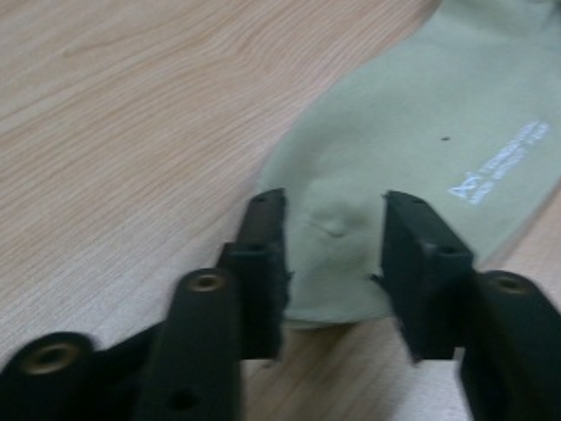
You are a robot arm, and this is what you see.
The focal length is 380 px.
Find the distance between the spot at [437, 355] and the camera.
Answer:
7.6 centimeters
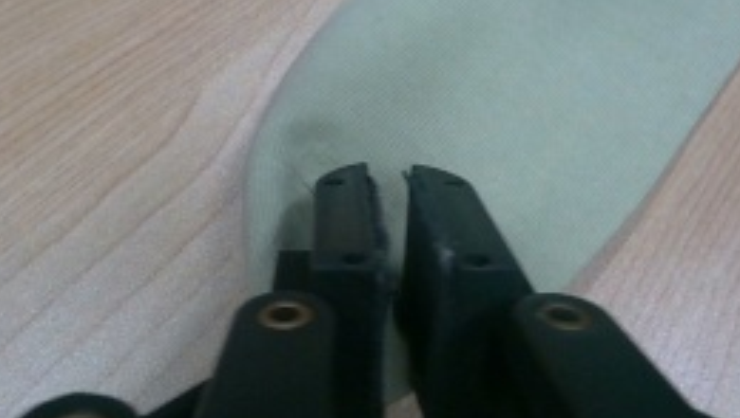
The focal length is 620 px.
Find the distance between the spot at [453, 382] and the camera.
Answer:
7.8 centimeters
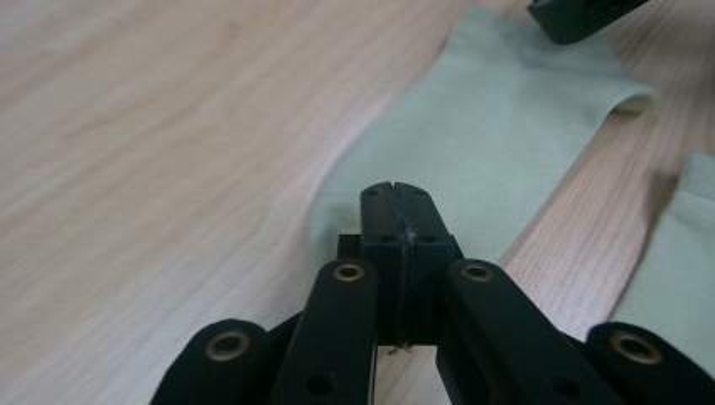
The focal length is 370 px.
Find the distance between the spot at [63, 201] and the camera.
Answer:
14.9 centimeters
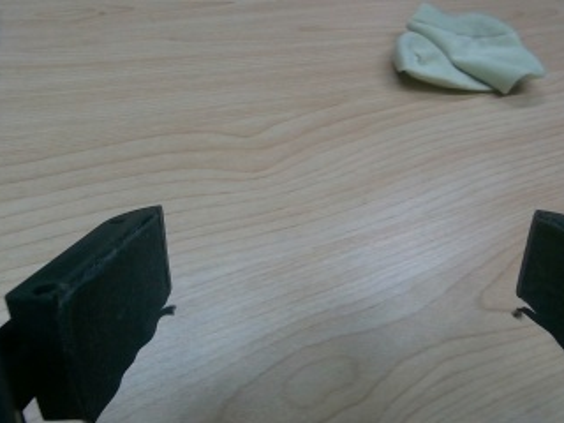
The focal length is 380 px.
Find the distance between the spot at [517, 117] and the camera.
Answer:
22.0 centimeters
